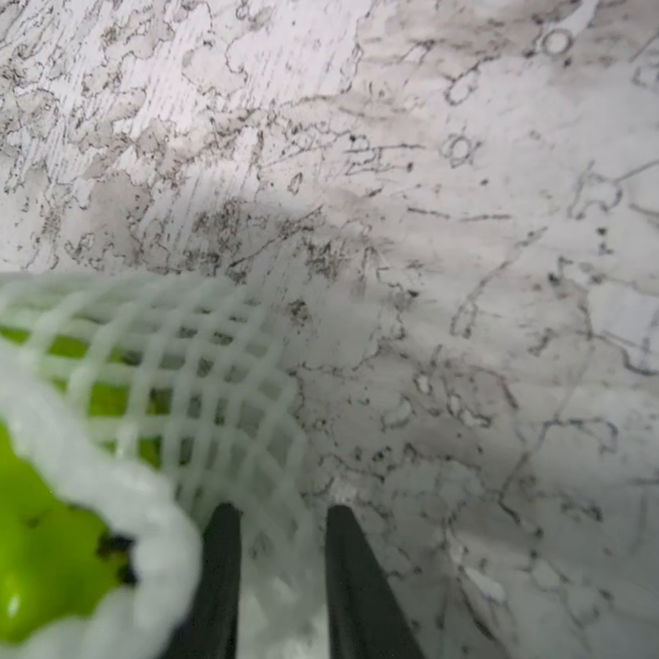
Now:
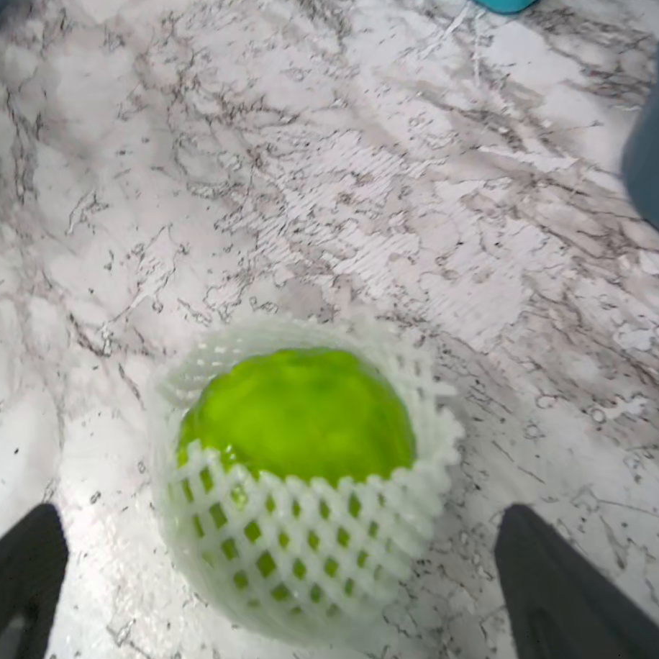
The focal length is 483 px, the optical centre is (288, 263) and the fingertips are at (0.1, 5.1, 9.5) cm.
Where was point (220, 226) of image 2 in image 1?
[10, 187]
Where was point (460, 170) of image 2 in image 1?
out of view
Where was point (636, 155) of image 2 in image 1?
out of view
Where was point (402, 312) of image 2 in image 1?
[223, 123]
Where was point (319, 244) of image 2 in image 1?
[105, 118]
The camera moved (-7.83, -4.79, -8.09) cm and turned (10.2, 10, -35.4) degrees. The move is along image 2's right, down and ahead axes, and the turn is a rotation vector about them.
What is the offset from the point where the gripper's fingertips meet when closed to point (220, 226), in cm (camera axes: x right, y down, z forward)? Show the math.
Match in image 1: (10, 187)
Lens distortion: small
Without the rotation = (10, 187) rotated by (-10.2, -10, 35.4) degrees = (-14, 83)
Shift in x = -14 - 220 = -234 px
Pixels from centre = -14 - 288 = -302 px
Depth = (focal length * move right - pixels from centre * move ahead) / shift = (483 * (-7.83) - (-302) * (-8.09)) / (-234) = (-3781.89 - 2443.18) / (-234) = -6225.07 / (-234) = 26.6 cm
Right of the camera = (x - centre x) * depth / focal length = (220 - 288) * 26.6 / 483 = -3.7 cm
Down from the camera = (y - centre y) * depth / focal length = (226 - 263) * 26.6 / 483 = -2.0 cm
Offset = (right, down, depth) - fingertips = (-3.7, -2.0, 26.6) - (0.1, 5.1, 9.5) = (-3.8, -7.1, 17.1) cm
Between the fingers? no
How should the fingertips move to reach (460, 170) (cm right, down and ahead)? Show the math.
Match in image 1: out of view, so can't triangulate
Estimated depth ≈ 26.4 cm
Right of the camera ≈ 9.4 cm
Down from the camera ≈ -4.7 cm
Offset = (right, down, depth) - fingertips = (9.4, -4.7, 26.4) - (0.1, 5.1, 9.5) = (9.3, -9.8, 16.9) cm
Between the fingers? no
